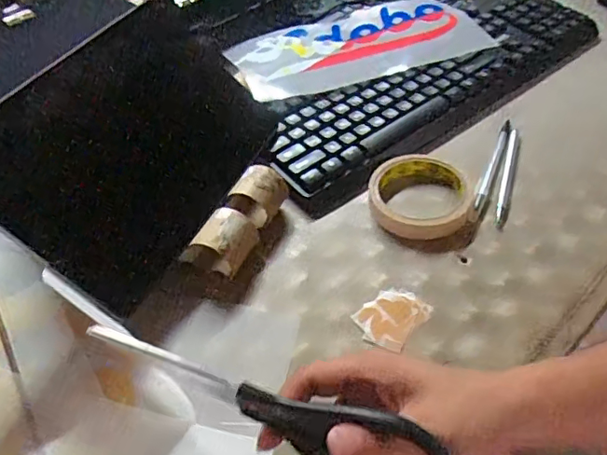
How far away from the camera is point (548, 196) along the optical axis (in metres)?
0.490

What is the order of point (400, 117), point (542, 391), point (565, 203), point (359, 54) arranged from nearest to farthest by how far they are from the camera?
point (542, 391), point (565, 203), point (400, 117), point (359, 54)

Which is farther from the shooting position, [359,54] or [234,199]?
[359,54]

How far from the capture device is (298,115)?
548 millimetres

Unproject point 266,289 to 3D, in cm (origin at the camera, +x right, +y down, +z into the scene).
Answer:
(-3.0, 5.1, 43.4)

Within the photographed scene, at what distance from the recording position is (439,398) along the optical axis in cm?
27.4

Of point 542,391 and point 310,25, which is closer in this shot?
point 542,391

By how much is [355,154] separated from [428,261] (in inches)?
5.19

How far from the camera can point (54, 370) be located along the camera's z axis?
0.383m

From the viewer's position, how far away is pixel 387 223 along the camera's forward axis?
47.6 centimetres

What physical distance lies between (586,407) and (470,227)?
0.199m

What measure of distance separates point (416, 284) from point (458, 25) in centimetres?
37.2

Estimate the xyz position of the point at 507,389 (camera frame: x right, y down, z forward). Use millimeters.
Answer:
(110, 87, 286)

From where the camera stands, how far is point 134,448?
13.55 inches

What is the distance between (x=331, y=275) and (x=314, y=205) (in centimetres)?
8.0

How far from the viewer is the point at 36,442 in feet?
1.152

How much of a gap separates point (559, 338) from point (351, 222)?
195 millimetres

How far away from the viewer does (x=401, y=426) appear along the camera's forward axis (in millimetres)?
250

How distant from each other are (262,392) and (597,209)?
1.193 ft

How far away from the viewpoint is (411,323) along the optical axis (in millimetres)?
405

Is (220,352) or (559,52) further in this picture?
(559,52)

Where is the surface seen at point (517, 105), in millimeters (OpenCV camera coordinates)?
(236, -134, 587)

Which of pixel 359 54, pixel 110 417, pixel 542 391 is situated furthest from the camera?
pixel 359 54
